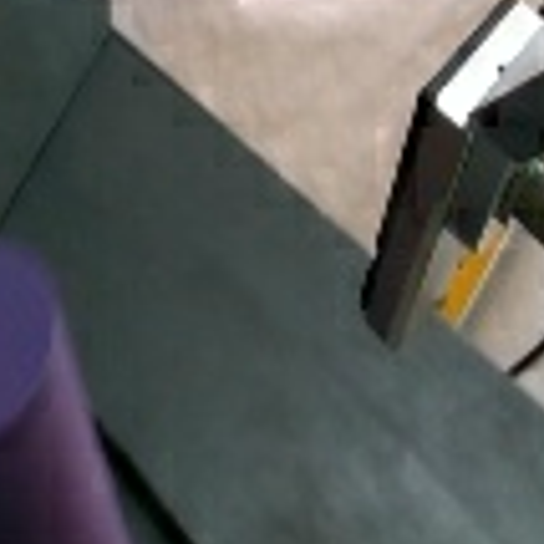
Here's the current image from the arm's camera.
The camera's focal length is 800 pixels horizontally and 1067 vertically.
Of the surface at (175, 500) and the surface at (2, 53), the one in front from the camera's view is the surface at (175, 500).
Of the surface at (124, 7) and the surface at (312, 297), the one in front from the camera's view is the surface at (312, 297).
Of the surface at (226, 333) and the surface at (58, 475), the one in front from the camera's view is the surface at (58, 475).
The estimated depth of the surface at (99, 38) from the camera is 628 mm.
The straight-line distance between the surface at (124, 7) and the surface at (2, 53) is 231 mm.
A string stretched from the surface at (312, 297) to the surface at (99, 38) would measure 257 mm.
